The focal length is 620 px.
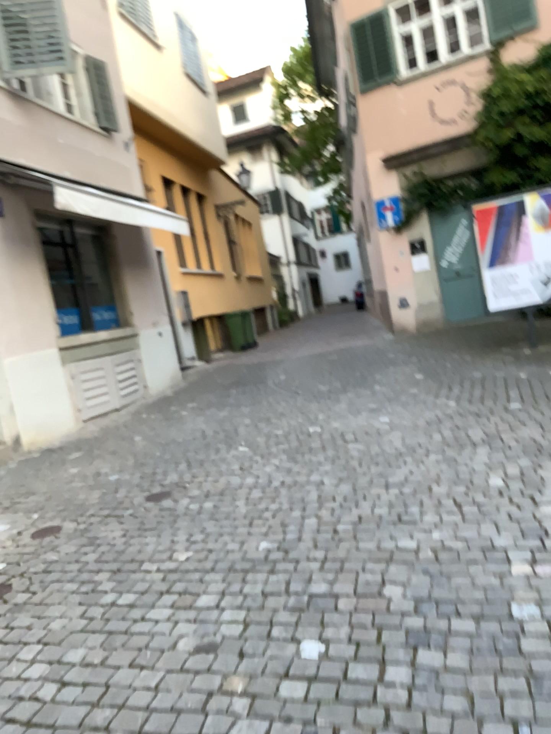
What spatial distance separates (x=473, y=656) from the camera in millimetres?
2150

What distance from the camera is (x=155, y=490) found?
175 inches

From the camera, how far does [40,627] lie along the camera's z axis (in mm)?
2732

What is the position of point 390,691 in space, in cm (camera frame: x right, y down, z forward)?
(38, 108, 202)

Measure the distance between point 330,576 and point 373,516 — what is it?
702 mm

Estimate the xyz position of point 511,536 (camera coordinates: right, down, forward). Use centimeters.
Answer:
(115, 86, 300)

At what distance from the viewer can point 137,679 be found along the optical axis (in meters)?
2.25

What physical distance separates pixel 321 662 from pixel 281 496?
70.9 inches

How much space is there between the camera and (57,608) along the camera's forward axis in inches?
114

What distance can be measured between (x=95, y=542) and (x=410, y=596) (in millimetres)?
1945

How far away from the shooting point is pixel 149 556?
10.9ft

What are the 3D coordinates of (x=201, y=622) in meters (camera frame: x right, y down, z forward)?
(-0.30, 1.10, 2.58)

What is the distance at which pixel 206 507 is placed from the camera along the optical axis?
395 centimetres

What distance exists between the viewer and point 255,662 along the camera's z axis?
2.25m

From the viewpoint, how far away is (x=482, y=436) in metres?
4.56
